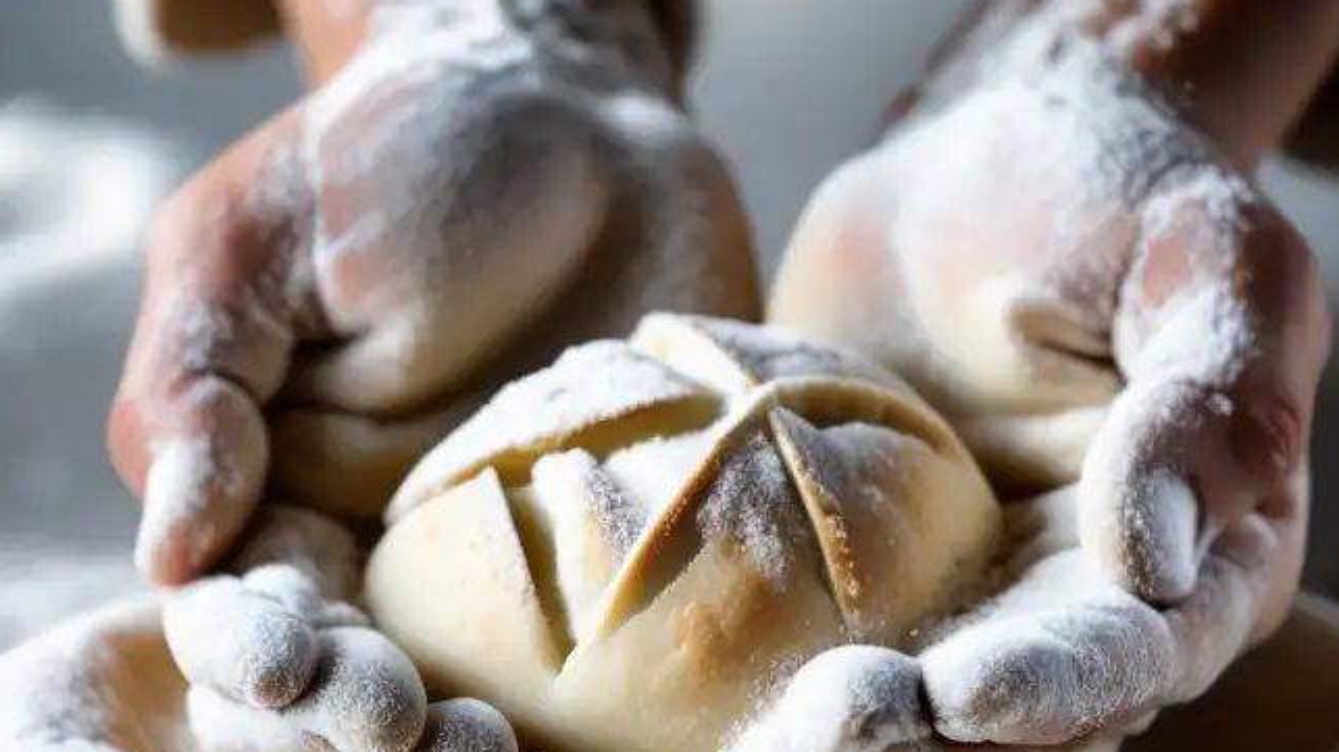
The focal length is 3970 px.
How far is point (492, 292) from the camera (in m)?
0.756
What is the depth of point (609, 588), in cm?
68.8
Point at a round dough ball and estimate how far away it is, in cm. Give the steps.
Pixel: (671, 546)
Opposite edges: (388, 636), (965, 446)
Apparent span = √((965 − 388)² + (636 − 446)²) = 607 px
Real span ≈ 10.6 cm
Distance = focal length × real span ÷ apparent span = 3970 × 10.6 ÷ 607 = 69.3 cm
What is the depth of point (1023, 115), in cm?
77.8
